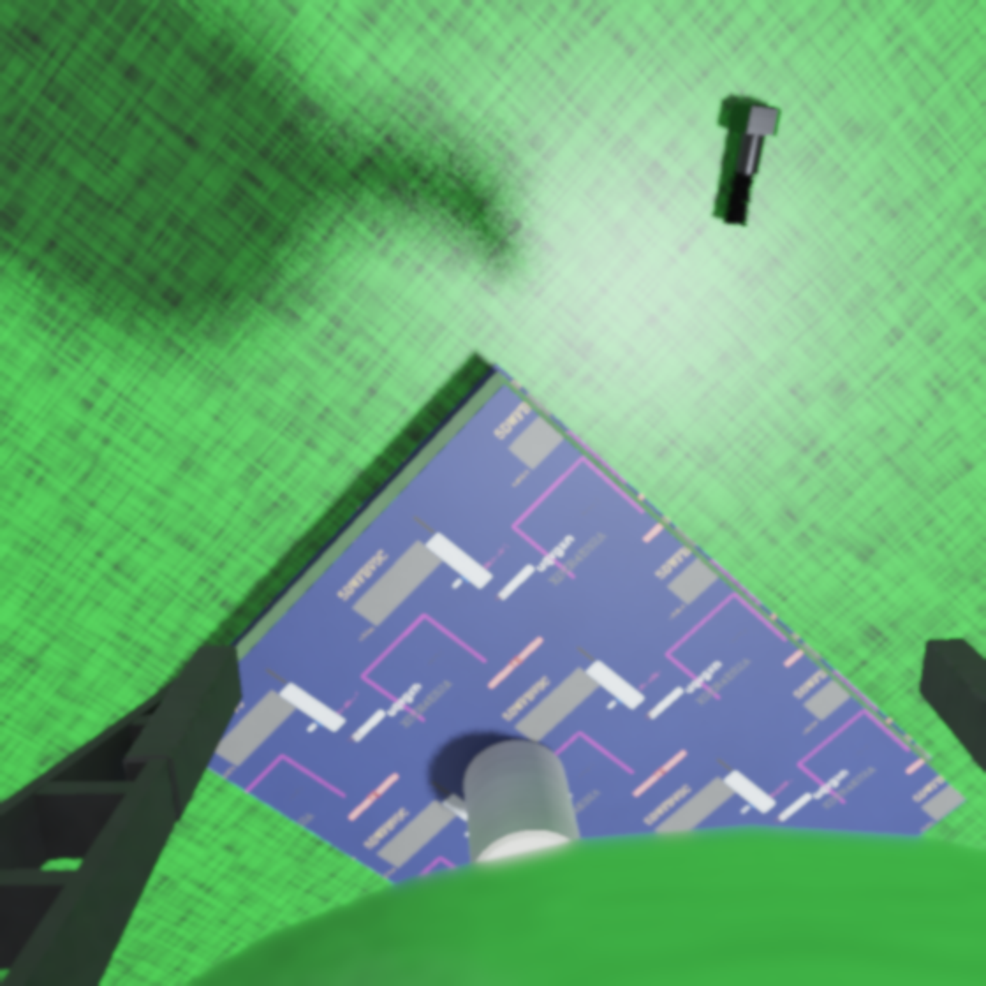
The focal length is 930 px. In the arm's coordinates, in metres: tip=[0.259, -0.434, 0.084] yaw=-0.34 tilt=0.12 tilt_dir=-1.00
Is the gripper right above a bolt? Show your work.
Bolt: at (747, 155)
Spot straight below the gripper: (487, 370)
Offset right in the image ≈ 0.073 m
Offset up in the image ≈ 0.061 m
Image right, in the arm's axes = (cos(yaw), sin(yaw)) = (cos(-0.34), sin(-0.34)) = (0.943, -0.333)
Image up, in the arm's axes = (-sin(yaw), cos(yaw)) = (0.333, 0.943)
Move = offset right × image right + offset up × image up = 0.073 × (0.943, -0.333) + 0.061 × (0.333, 0.943) = (0.089, 0.033) m
Goal = tip + move = (0.259, -0.434) + (0.089, 0.033) = (0.348, -0.401) m
Length of the move = √(0.089² + 0.033²) = 0.095 m
Lined up (within 0.02 m)? 0.095 ≥ 0.02, so no
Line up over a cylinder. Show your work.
Cylinder: at (516, 802)
Spot straight below the gripper: (487, 370)
Offset right in the image ≈ 0.003 m
Offset up in the image ≈ -0.120 m
Image right, in the arm's axes = (cos(yaw), sin(yaw)) = (cos(-0.34), sin(-0.34)) = (0.943, -0.333)
Image up, in the arm's axes = (-sin(yaw), cos(yaw)) = (0.333, 0.943)
Move = offset right × image right + offset up × image up = 0.003 × (0.943, -0.333) + (-0.120) × (0.333, 0.943) = (-0.037, -0.114) m
Goal = tip + move = (0.259, -0.434) + (-0.037, -0.114) = (0.222, -0.548) m
Length of the move = √((-0.037)² + (-0.114)²) = 0.120 m
Lined up before moving (within 0.02 m)? 0.120 ≥ 0.02, so no
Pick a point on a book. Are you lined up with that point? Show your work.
Book: at (548, 654)
Spot straight below the gripper: (487, 370)
Offset right in the image ≈ 0.016 m
Offset up in the image ≈ -0.089 m
Image right, in the arm's axes = (cos(yaw), sin(yaw)) = (cos(-0.34), sin(-0.34)) = (0.943, -0.333)
Image up, in the arm's axes = (-sin(yaw), cos(yaw)) = (0.333, 0.943)
Move = offset right × image right + offset up × image up = 0.016 × (0.943, -0.333) + (-0.089) × (0.333, 0.943) = (-0.015, -0.089) m
Goal = tip + move = (0.259, -0.434) + (-0.015, -0.089) = (0.244, -0.523) m
Length of the move = √((-0.015)² + (-0.089)²) = 0.090 m
Lined up (within 0.02 m)? 0.090 ≥ 0.02, so no
